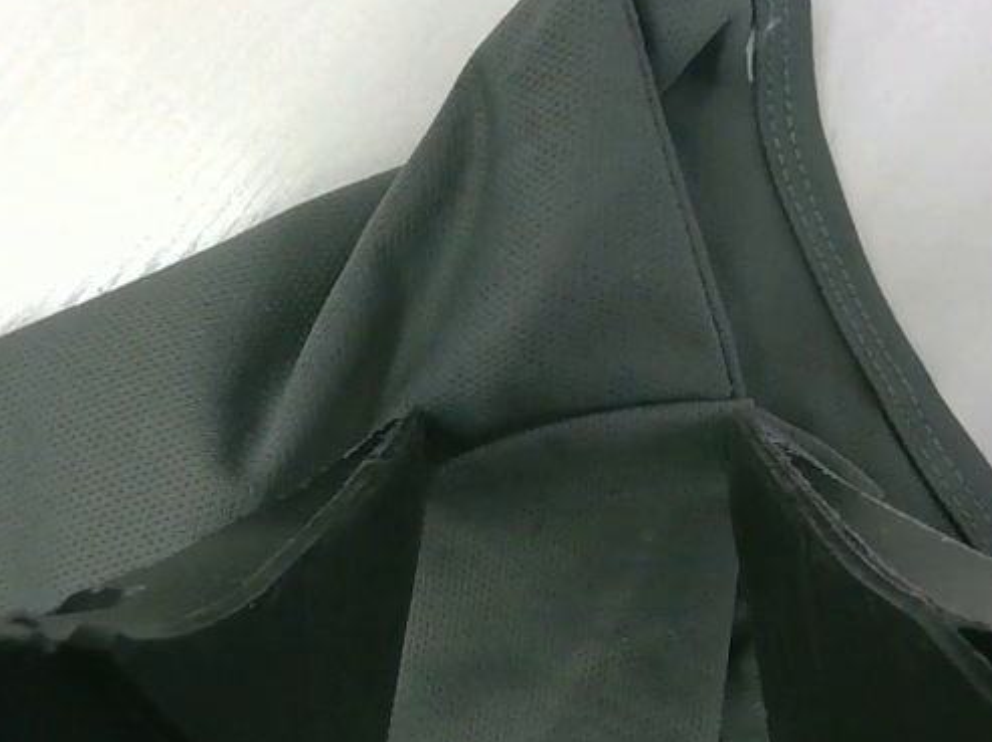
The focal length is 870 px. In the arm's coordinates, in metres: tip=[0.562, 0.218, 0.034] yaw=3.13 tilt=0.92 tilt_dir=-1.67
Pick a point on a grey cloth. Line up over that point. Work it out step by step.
Grey cloth: at (590, 282)
Going straight down, the gripper lands at: (576, 435)
Error right in the image ≈ 0.002 m
Error up in the image ≈ 0.026 m
Image right, in the arm's axes = (cos(yaw), sin(yaw)) = (cos(3.13), sin(3.13)) = (-1.000, 0.012)
Image up, in the arm's axes = (-sin(yaw), cos(yaw)) = (-0.012, -1.000)
Move = error right × image right + error up × image up = 0.002 × (-1.000, 0.012) + 0.026 × (-0.012, -1.000) = (-0.002, -0.026) m
Goal = tip + move = (0.562, 0.218) + (-0.002, -0.026) = (0.560, 0.192) m
Length of the move = √((-0.002)² + (-0.026)²) = 0.026 m
Lined up already (within 0.02 m)? 0.026 ≥ 0.02, so no
